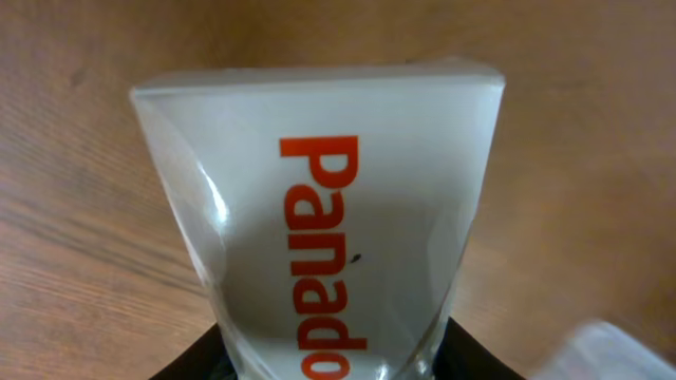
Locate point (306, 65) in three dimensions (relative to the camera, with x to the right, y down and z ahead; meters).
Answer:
(-0.013, -0.051, 0.139)

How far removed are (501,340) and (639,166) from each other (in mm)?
148

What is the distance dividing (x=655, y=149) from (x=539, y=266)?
0.328ft

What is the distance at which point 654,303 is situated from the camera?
10.91 inches

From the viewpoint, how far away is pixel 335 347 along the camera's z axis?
6.6 centimetres

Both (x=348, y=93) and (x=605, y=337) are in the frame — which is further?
(x=605, y=337)

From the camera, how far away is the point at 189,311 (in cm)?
16.7

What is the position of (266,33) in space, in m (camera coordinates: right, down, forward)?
(-0.028, -0.060, 0.129)

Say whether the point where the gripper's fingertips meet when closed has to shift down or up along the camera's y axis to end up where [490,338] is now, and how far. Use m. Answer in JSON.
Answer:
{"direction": "down", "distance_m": 0.072}

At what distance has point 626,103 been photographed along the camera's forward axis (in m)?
0.19

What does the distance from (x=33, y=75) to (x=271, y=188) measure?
0.12m

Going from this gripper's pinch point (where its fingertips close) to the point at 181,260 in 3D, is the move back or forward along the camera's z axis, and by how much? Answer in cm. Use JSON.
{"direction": "forward", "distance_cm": 6.0}

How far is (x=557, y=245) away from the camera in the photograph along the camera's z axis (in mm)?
224

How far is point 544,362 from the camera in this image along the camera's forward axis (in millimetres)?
270

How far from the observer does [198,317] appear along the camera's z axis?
17.0cm

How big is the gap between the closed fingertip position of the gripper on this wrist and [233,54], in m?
0.10

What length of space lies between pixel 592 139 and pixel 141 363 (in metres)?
0.27

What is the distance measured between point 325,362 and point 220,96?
0.05 m

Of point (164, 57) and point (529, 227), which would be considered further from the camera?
point (529, 227)

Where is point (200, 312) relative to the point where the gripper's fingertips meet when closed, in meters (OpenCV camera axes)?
(-0.068, 0.027, 0.074)

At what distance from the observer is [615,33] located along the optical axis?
17.0cm

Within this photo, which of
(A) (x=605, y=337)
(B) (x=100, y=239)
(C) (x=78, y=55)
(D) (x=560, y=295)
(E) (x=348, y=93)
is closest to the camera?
(E) (x=348, y=93)

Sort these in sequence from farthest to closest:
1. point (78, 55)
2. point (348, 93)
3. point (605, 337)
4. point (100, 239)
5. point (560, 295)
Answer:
point (605, 337)
point (560, 295)
point (100, 239)
point (78, 55)
point (348, 93)

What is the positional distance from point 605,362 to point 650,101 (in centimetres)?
22.9

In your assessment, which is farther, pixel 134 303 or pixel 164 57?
pixel 134 303

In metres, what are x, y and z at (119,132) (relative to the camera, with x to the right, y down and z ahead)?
(-0.083, -0.022, 0.129)

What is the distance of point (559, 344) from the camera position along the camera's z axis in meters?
0.27
